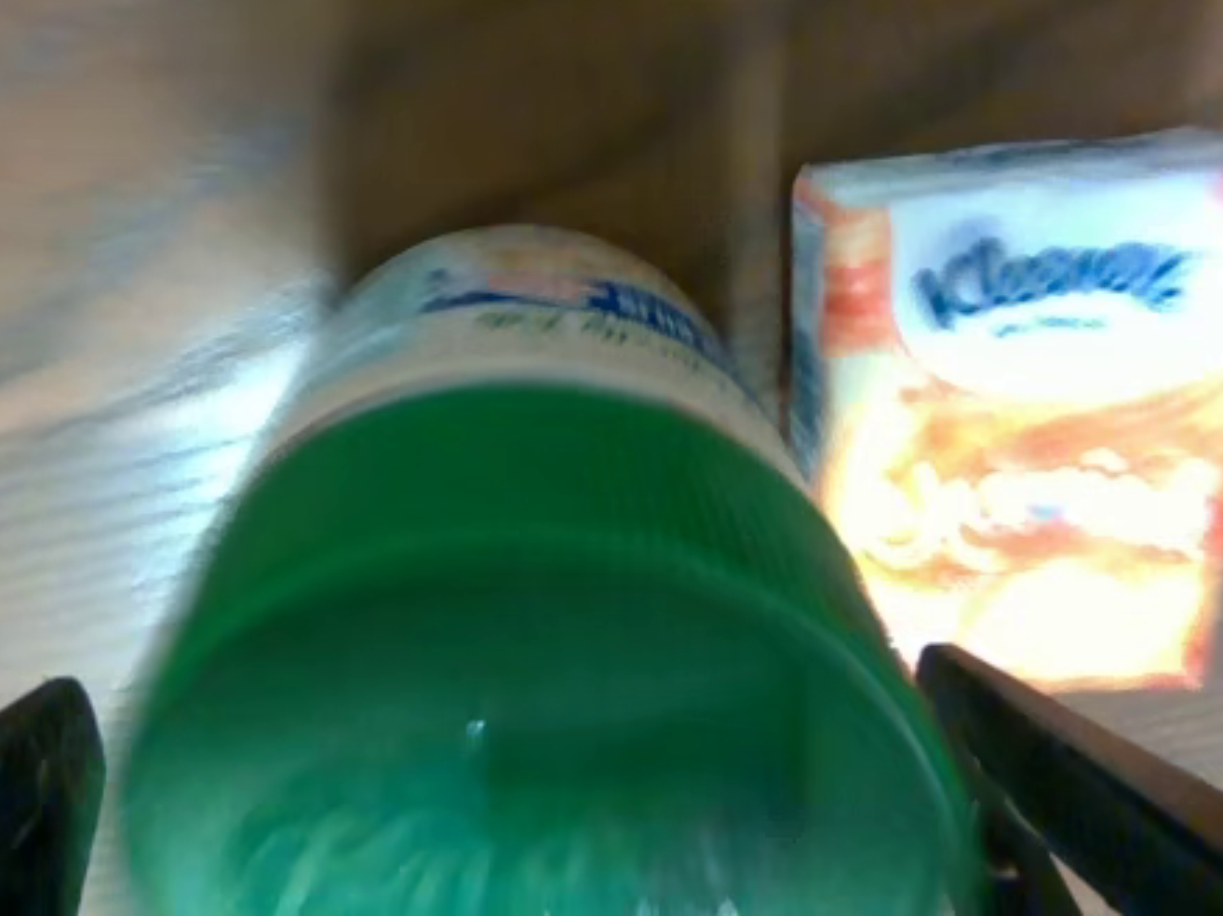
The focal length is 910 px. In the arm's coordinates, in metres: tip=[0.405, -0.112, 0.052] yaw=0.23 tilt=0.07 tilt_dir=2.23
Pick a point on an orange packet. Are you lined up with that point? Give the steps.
Orange packet: pixel (1051, 286)
Where the gripper would land: (492, 488)
Offset right in the picture ≈ 0.068 m
Offset up in the picture ≈ 0.042 m
Picture right, in the arm's axes = (cos(yaw), sin(yaw)) = (cos(0.23), sin(0.23)) = (0.974, 0.228)
Picture up, in the arm's axes = (-sin(yaw), cos(yaw)) = (-0.228, 0.974)
Move = offset right · picture right + offset up · picture up = 0.068 · (0.974, 0.228) + 0.042 · (-0.228, 0.974) = (0.057, 0.056) m
Target = tip + move = (0.405, -0.112) + (0.057, 0.056) = (0.462, -0.056) m
Length of the move = √(0.057² + 0.056²) = 0.080 m
Lined up (within 0.02 m)? 0.080 ≥ 0.02, so no
